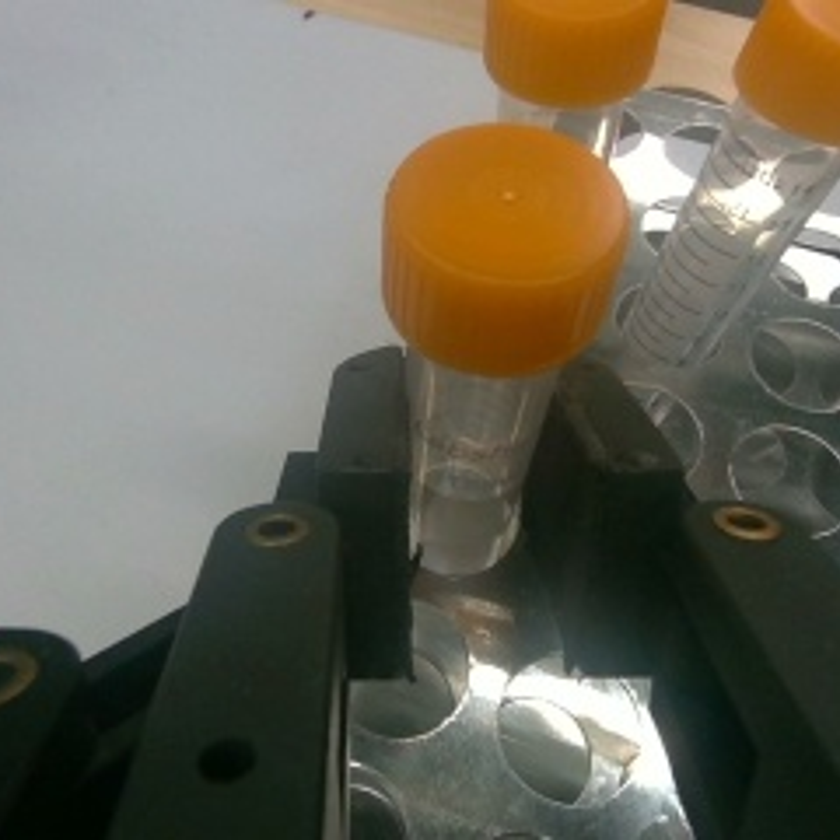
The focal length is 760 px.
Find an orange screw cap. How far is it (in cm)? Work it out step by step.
Position in the image: (568, 47)
Opposite edges: (484, 54), (652, 54)
Size in pixels = 652 − 484 = 168 px
Physical size ≈ 1.9 cm
Depth = focal length × physical size ÷ size in pixels = 760 × 1.9 ÷ 168 = 8.6 cm
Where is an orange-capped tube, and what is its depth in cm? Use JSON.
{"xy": [509, 211], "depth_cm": 5.7}
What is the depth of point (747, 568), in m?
0.07
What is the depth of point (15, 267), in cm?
23.0
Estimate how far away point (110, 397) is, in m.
0.21
